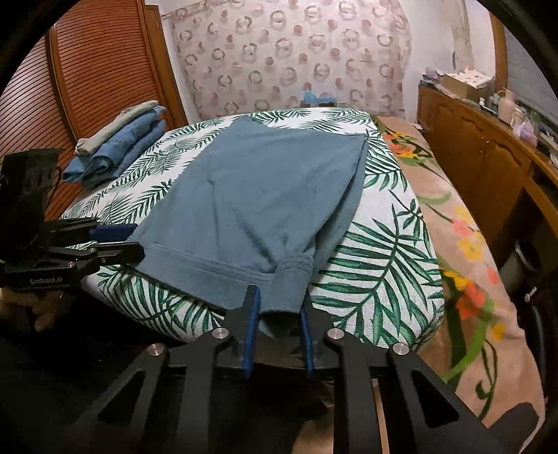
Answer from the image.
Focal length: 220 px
between the spot at (374,207) and the spot at (359,422) which is further from camera
=> The spot at (374,207) sits farther back.
Please give distance of the spot at (359,422) from the spot at (385,127). (in cm)
=> Straight line: 135.4cm.
which of the spot at (136,102) and the spot at (302,297) does the camera see from farther away
=> I think the spot at (136,102).
What is the depth value of the spot at (385,127) (cm)?
=> 103.8cm, roughly.
Need depth of the spot at (386,151) from the camera. (in cm)
=> It's roughly 24.9cm from the lens.
